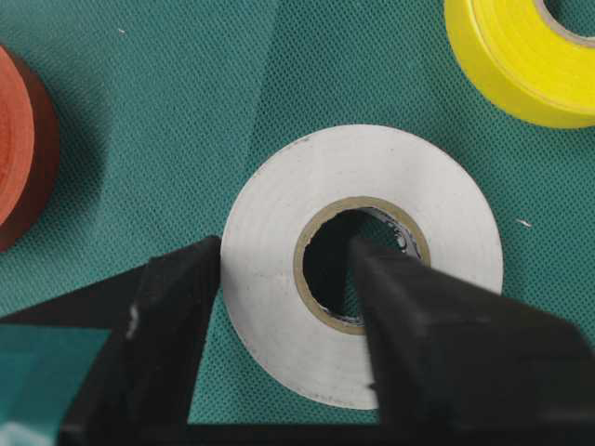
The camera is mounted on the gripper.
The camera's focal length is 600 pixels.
(1) Which one is farther, camera-wise: the spot at pixel [46, 254] or the spot at pixel [35, 407]?
Solution: The spot at pixel [46, 254].
(2) Which is the closer of the two, the spot at pixel [241, 84] or the spot at pixel [148, 341]?
Solution: The spot at pixel [148, 341].
(3) Now find how far the spot at pixel [61, 26] is from the spot at pixel [558, 74].
Solution: 14.2 centimetres.
